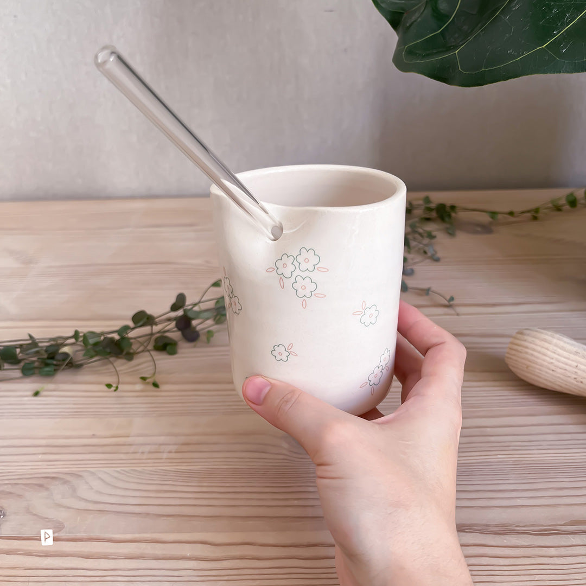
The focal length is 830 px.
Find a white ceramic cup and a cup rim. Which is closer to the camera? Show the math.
White ceramic cup: at (316, 280), depth ≈ 36.0 cm
Cup rim: at (322, 167), depth ≈ 41.1 cm
Comparison: 36.0 < 41.1
Closer to the camera: white ceramic cup
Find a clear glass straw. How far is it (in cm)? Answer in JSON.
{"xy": [184, 138], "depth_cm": 31.5}
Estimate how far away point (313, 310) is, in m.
0.366
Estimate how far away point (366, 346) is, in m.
0.384
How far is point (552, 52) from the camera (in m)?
0.420
